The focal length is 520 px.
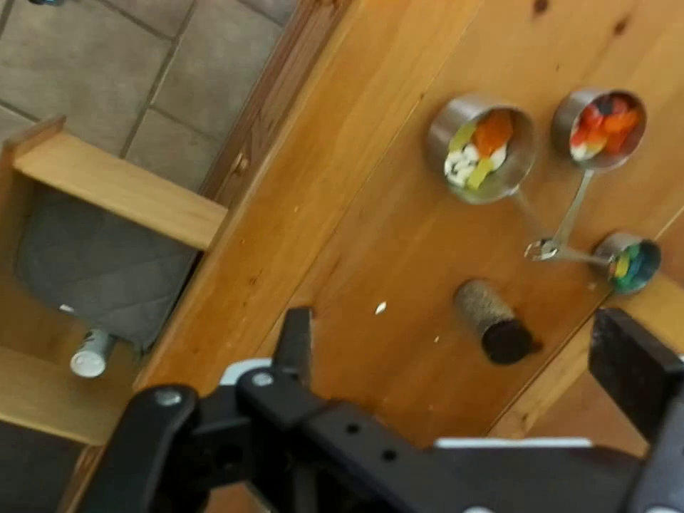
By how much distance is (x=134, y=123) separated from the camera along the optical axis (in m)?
1.258

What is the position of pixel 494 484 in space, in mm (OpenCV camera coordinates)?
(23, 34, 78)

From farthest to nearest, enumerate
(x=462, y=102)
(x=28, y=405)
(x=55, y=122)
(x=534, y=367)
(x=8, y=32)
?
(x=8, y=32), (x=28, y=405), (x=55, y=122), (x=534, y=367), (x=462, y=102)

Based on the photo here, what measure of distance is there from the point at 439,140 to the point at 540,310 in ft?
0.775

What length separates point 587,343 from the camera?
556mm

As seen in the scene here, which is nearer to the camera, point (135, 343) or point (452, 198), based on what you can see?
point (452, 198)

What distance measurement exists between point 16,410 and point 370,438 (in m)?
0.735

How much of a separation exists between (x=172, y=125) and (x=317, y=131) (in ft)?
3.152

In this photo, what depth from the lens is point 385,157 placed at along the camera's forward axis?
442mm

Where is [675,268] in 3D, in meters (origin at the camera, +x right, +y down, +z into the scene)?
(0.358, 0.013, 0.550)

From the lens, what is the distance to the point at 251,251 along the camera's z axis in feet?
1.514

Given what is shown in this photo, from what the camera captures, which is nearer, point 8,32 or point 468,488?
point 468,488

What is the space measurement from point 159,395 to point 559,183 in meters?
0.460

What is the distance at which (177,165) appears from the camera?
1.321 metres

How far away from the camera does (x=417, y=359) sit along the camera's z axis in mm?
551

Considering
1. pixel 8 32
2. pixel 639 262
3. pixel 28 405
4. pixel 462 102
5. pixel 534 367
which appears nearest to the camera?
pixel 462 102

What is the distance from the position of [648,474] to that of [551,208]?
456 millimetres

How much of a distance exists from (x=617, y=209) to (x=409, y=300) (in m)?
0.224

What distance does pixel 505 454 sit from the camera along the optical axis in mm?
91

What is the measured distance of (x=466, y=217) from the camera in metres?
0.483

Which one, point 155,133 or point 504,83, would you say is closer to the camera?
point 504,83

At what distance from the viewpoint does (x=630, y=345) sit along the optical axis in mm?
136

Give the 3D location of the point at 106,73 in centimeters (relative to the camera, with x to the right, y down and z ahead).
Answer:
(-53.1, -41.3, 120.0)
